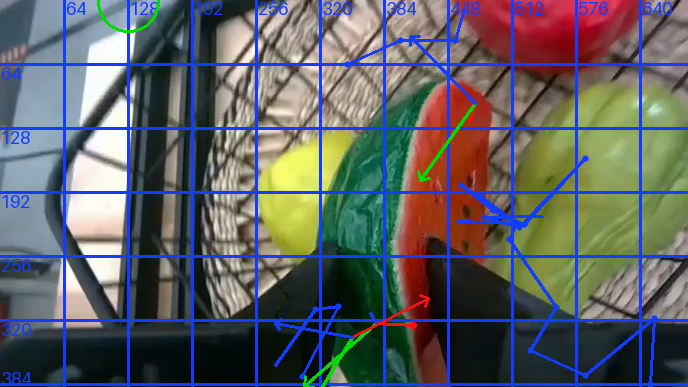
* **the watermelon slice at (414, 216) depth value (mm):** 94
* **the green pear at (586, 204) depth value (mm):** 143
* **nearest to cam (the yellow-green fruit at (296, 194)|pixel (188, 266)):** yellow-green fruit at (296, 194)
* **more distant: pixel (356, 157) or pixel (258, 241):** pixel (258, 241)
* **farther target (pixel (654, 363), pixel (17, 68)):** pixel (17, 68)
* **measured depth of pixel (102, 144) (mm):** 343
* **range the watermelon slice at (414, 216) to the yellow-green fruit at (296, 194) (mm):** 80
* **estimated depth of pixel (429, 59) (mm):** 234
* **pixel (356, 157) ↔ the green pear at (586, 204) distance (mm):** 104
